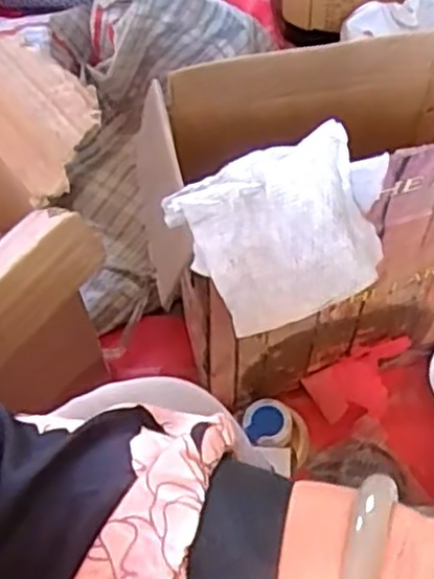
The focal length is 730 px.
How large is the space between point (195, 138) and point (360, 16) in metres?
0.481

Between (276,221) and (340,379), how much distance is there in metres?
0.403

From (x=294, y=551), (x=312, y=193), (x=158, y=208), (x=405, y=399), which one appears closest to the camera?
(x=294, y=551)

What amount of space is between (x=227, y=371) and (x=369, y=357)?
166 millimetres

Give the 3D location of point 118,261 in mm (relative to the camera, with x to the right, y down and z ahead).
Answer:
(-134, -40, 1027)

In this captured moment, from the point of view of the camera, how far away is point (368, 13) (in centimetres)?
113.4

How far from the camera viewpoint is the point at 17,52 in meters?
0.609

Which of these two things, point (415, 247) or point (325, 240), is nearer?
point (325, 240)

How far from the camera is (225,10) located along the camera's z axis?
100.6 centimetres

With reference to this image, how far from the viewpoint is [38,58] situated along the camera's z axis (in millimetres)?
602

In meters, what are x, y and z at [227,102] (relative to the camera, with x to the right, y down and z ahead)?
(0.012, -0.205, 0.786)

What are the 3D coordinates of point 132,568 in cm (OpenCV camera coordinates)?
(-3.0, 10.0, 27.9)

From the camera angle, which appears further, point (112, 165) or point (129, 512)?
point (112, 165)

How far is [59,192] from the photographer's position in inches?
22.20

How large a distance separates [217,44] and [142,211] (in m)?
0.267

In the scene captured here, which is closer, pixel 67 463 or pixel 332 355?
pixel 67 463

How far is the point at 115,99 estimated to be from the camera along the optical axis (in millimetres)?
1114

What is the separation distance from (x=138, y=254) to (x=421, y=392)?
0.424m

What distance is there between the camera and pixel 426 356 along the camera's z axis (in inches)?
35.00

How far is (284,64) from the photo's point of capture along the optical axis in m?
0.744

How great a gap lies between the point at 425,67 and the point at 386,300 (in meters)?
0.267

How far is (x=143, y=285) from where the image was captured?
3.193 feet

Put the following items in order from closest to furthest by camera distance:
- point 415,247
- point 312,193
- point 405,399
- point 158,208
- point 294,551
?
point 294,551
point 312,193
point 415,247
point 405,399
point 158,208
